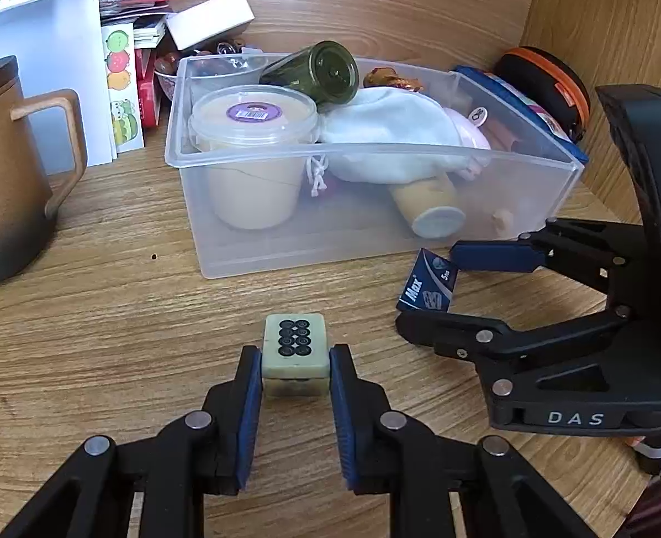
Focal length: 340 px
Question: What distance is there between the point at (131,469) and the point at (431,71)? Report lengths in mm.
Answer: 345 mm

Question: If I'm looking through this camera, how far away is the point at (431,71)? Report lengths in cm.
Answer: 27.0 cm

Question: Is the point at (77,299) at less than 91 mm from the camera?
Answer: Nope

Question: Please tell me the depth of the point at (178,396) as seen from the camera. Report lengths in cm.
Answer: 12.4 cm

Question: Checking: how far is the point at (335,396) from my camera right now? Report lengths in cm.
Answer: 9.8 cm

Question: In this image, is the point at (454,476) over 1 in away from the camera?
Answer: Yep

